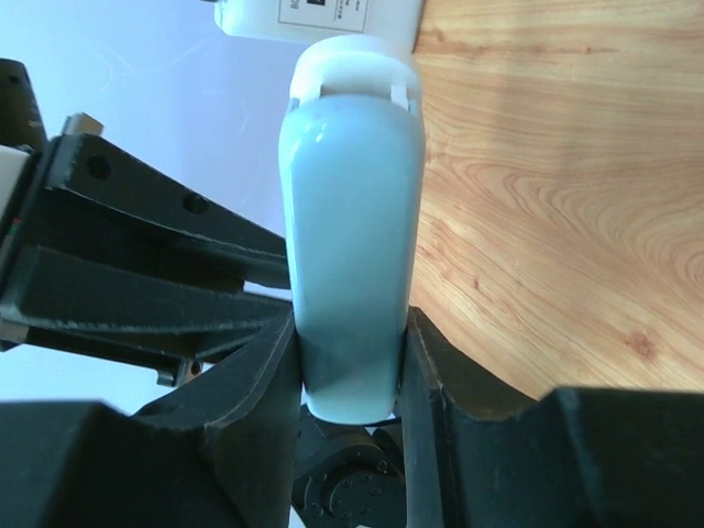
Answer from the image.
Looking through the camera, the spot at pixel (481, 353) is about 14.0 inches away.
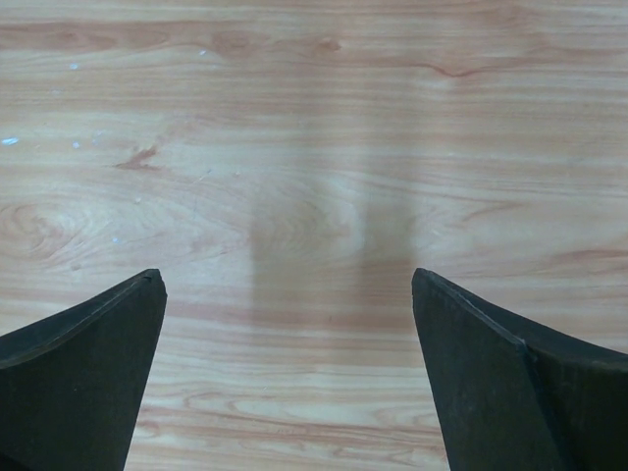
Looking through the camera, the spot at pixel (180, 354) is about 8.7 inches away.
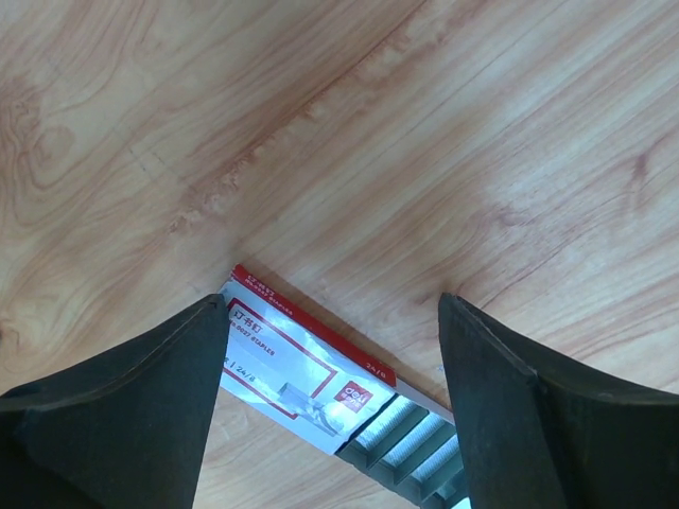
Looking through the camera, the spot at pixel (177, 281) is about 6.2 inches away.
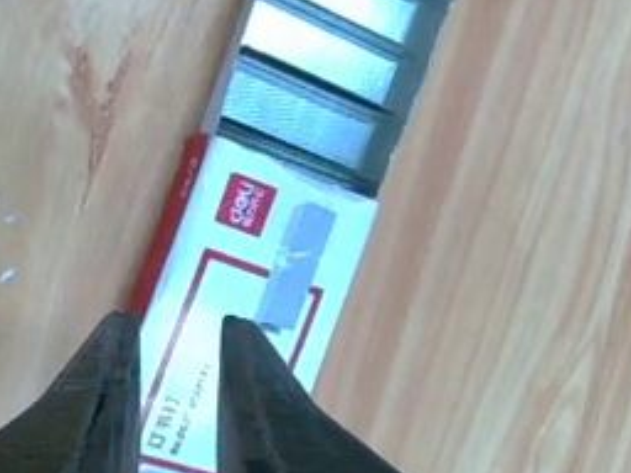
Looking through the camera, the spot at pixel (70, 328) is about 7.9 inches away.
